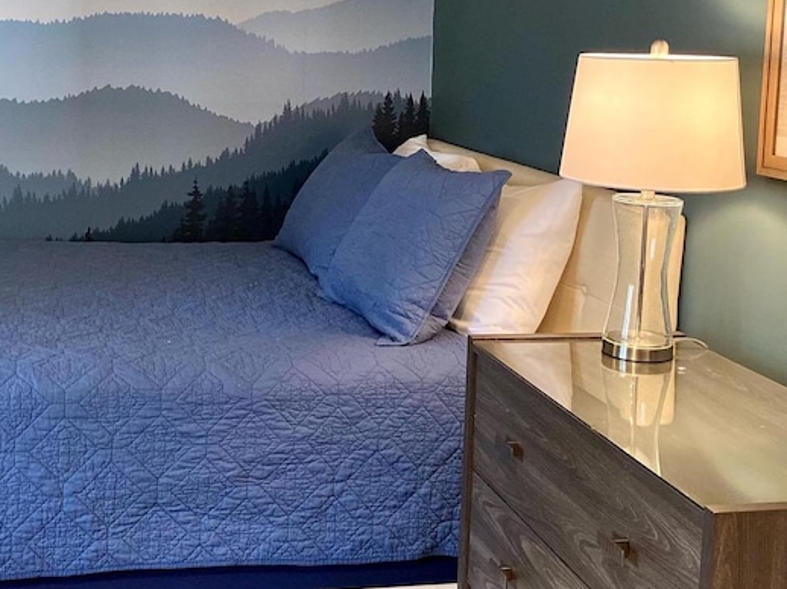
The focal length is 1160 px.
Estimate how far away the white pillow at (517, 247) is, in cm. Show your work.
Edges: (555, 178), (493, 335)
Real span: about 34.4 cm
Span in pixels = sqrt((555 - 493)^2 + (335 - 178)^2) = 169 px
Depth = focal length * real span / span in pixels = 1160 * 34.4 / 169 = 236.1 cm
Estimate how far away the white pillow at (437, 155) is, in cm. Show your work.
Edges: (399, 146), (480, 169)
Real span: about 21.4 cm
Span in pixels = sqrt((480 - 399)^2 + (169 - 146)^2) = 84 px
Depth = focal length * real span / span in pixels = 1160 * 21.4 / 84 = 295.5 cm
